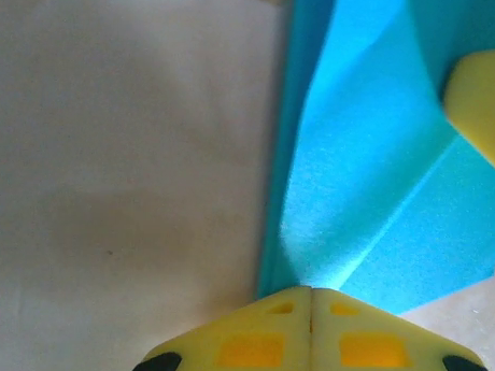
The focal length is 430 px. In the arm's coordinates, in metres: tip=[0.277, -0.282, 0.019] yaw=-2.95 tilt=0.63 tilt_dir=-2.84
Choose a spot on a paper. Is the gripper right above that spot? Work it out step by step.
Paper: pixel (390, 216)
Going straight down, the gripper lands at: (298, 296)
Offset right in the image ≈ 0.026 m
Offset up in the image ≈ 0.013 m
Image right, in the arm's axes = (cos(yaw), sin(yaw)) = (cos(-2.95), sin(-2.95)) = (-0.982, -0.190)
Image up, in the arm's axes = (-sin(yaw), cos(yaw)) = (0.190, -0.982)
Move = offset right × image right + offset up × image up = 0.026 × (-0.982, -0.190) + 0.013 × (0.190, -0.982) = (-0.023, -0.018) m
New position = tip + move = (0.277, -0.282) + (-0.023, -0.018) = (0.254, -0.300) m
Distance to move = √((-0.023)² + (-0.018)²) = 0.029 m
Lined up (within 0.02 m)? 0.029 ≥ 0.02, so no
